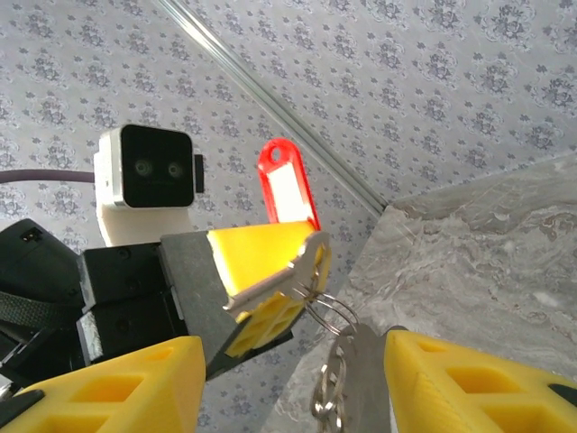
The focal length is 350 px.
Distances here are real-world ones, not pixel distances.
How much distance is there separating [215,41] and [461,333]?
76.9 cm

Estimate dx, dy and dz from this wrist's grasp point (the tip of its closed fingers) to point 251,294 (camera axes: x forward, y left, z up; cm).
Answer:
(2.6, 1.4, 0.9)

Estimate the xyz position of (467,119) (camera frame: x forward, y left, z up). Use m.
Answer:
(0.621, -0.316, 0.173)

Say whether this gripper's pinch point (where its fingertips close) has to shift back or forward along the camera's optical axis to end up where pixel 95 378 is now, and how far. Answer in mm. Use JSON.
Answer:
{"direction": "back", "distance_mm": 23}

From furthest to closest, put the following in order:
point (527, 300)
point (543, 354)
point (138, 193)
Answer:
point (527, 300) → point (543, 354) → point (138, 193)

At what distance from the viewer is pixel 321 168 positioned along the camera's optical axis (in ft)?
2.99

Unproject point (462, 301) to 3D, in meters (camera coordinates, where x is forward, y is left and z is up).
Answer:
(0.515, -0.254, -0.125)

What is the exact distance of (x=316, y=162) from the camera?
0.91m

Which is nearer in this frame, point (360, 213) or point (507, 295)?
point (507, 295)

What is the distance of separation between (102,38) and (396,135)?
0.65 m

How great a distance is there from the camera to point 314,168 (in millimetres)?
902

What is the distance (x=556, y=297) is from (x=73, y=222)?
762 millimetres

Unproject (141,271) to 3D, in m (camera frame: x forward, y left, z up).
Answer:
(0.157, 0.066, -0.024)

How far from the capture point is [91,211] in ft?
2.18

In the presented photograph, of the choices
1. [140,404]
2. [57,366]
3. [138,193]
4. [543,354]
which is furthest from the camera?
[543,354]

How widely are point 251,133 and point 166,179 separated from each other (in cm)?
68.2

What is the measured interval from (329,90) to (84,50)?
0.51m

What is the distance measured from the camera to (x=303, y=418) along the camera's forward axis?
608mm

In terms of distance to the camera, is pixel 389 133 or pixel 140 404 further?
pixel 389 133

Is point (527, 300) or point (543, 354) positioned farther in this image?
point (527, 300)

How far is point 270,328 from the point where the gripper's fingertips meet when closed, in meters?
0.06

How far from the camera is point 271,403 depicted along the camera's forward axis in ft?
2.50

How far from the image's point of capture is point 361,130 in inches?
31.20

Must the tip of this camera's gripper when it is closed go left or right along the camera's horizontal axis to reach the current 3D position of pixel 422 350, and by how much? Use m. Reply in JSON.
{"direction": "right", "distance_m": 0.029}

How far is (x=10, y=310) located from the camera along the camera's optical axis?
0.18m

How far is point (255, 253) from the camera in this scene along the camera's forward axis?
12.5 cm

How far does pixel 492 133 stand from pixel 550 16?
0.20 metres
